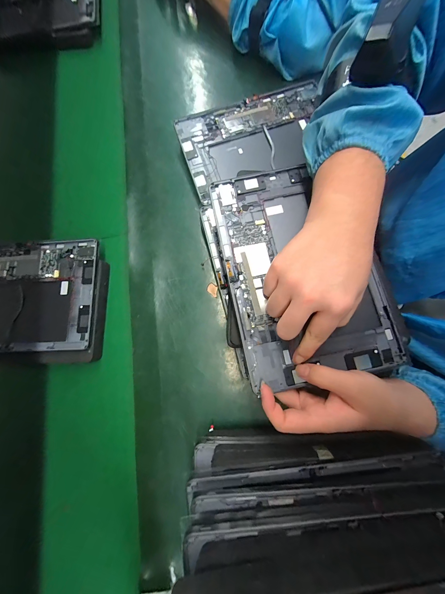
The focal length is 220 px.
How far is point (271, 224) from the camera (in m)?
0.253
